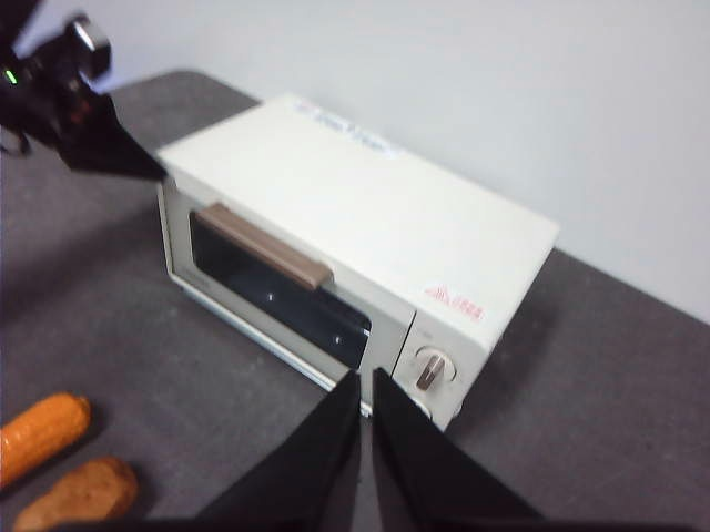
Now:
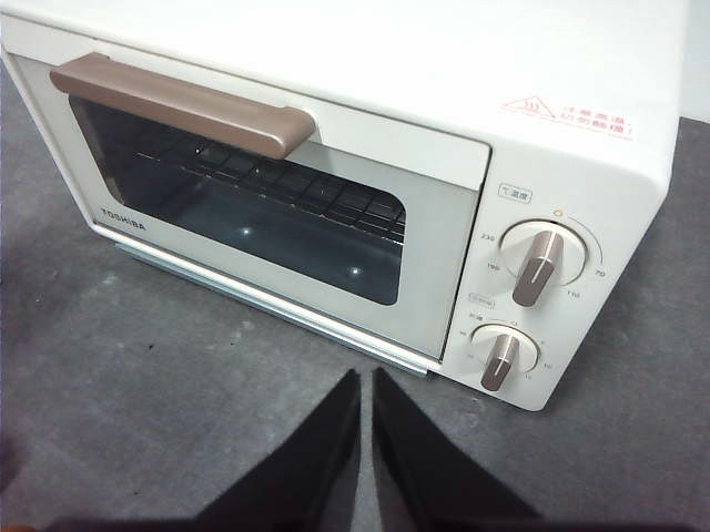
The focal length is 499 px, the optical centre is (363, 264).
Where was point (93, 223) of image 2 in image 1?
[172, 272]
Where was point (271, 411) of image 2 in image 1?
[266, 420]
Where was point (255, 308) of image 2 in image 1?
[266, 350]
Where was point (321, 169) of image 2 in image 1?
[331, 293]
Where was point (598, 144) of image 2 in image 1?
[463, 323]
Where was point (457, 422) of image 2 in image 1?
hidden
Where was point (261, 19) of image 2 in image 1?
[315, 202]
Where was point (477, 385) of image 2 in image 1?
hidden
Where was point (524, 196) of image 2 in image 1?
[428, 336]
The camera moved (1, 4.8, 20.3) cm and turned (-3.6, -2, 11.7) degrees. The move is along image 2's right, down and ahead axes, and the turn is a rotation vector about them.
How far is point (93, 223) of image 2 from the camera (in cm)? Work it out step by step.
Same point in image 1: (172, 272)
Lens distortion: small
Corrected for the turn = (172, 272) rotated by (3.6, 2, -11.7) degrees = (194, 277)
Parallax in x = 194 − 93 = 101 px
Pixels from centre = 194 − 363 = -169 px
Depth = (focal length × move right − pixels from centre × move ahead) ÷ parallax = (499 × 1 − (-169) × 20.3) ÷ 101 = (499 − (-3430.7)) ÷ 101 = 3929.7 ÷ 101 = 38.9 cm
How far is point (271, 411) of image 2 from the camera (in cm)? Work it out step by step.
Same point in image 1: (266, 420)
Lens distortion: small
Corrected for the turn = (266, 420) rotated by (3.6, 2, -11.7) degrees = (315, 400)
Parallax in x = 315 − 271 = 44 px
Pixels from centre = 315 − 363 = -48 px
Depth = (focal length × move right − pixels from centre × move ahead) ÷ parallax = (499 × 1 − (-48) × 20.3) ÷ 44 = (499 − (-974.4)) ÷ 44 = 1473.4 ÷ 44 = 33.5 cm
